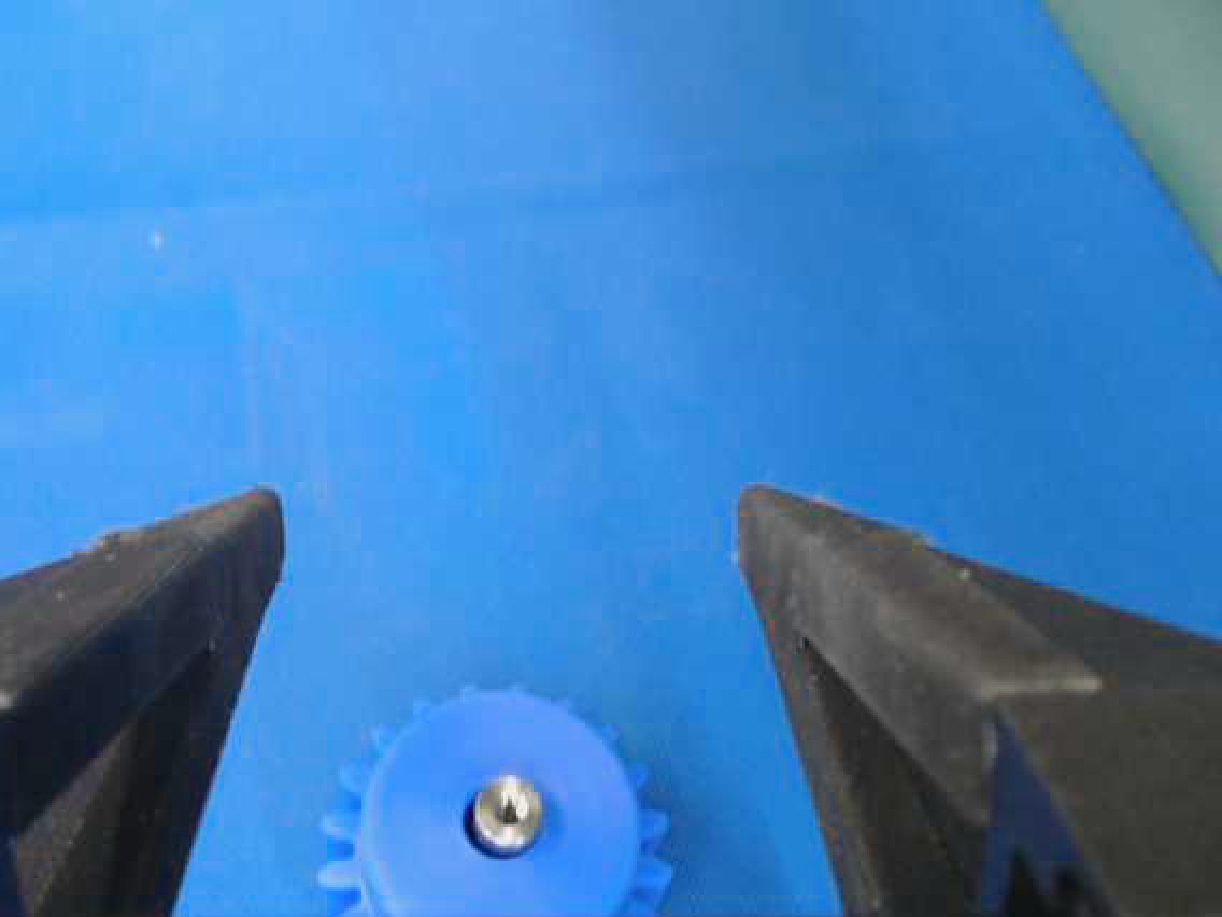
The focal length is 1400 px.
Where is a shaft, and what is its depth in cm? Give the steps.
Location: (506, 814)
Opposite edges: (507, 776), (507, 855)
Apparent size = 855 - 776 = 79 px
Physical size ≈ 1.4 cm
Distance from the camera = focal length * physical size / apparent size = 1400 * 1.4 / 79 = 24.8 cm
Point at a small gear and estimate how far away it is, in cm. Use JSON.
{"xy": [411, 814], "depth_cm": 23.9}
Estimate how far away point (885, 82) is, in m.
0.421
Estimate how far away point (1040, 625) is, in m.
0.098
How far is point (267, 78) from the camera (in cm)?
40.5
